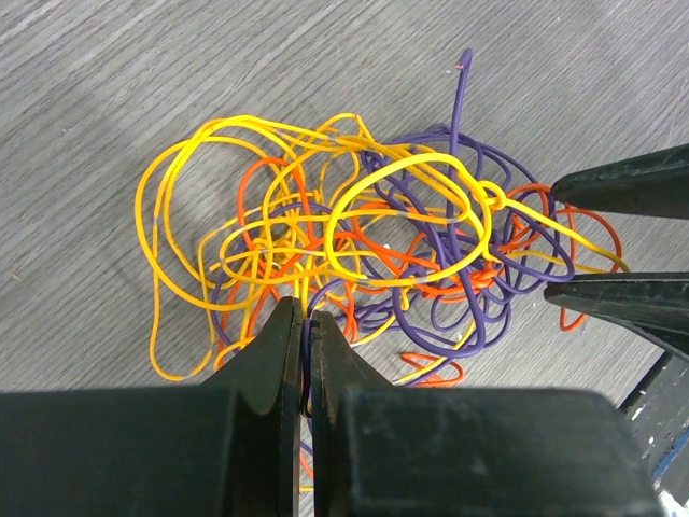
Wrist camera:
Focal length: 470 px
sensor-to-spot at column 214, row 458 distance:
3.1 centimeters.
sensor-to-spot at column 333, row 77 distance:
18.3 centimeters.
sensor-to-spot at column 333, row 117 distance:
18.4 centimeters.
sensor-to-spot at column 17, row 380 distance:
14.9 centimeters.
